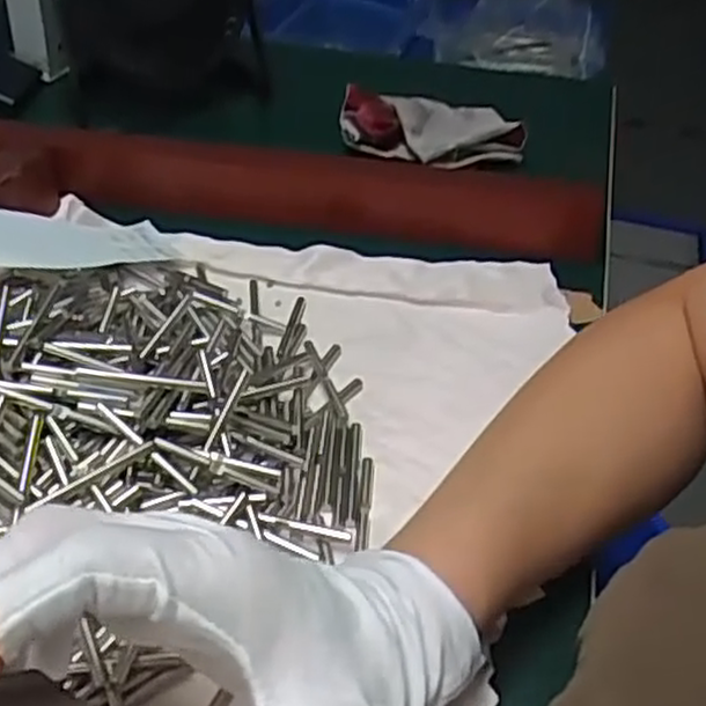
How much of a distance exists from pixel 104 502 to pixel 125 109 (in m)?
0.372

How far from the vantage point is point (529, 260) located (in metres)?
0.471

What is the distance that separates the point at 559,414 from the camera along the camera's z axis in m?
0.326

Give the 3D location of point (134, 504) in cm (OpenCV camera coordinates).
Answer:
(-8.3, 5.7, 32.5)

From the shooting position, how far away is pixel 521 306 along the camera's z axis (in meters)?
0.436

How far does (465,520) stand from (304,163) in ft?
0.840

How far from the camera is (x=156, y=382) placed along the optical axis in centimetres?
34.7

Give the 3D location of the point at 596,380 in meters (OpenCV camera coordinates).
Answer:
(0.095, 0.010, 0.335)

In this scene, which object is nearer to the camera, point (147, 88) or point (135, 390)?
point (135, 390)

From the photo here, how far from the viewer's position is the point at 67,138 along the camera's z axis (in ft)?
1.592

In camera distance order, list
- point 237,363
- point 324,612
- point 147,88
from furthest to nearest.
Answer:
point 147,88
point 237,363
point 324,612

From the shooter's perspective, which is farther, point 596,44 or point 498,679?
point 596,44

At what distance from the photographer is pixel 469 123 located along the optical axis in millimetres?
568

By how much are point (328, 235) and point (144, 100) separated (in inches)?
9.38

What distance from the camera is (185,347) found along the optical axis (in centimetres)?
37.4

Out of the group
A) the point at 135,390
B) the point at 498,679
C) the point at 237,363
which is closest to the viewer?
the point at 498,679

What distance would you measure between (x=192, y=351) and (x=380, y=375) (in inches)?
3.45

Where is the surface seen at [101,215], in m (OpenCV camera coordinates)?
(-0.144, -0.079, 0.479)

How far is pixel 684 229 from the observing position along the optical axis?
1664 millimetres

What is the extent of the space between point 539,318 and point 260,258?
154 millimetres

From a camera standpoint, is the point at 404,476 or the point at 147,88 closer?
the point at 404,476

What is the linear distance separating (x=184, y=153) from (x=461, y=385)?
0.208 metres

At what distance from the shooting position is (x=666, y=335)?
1.088 feet
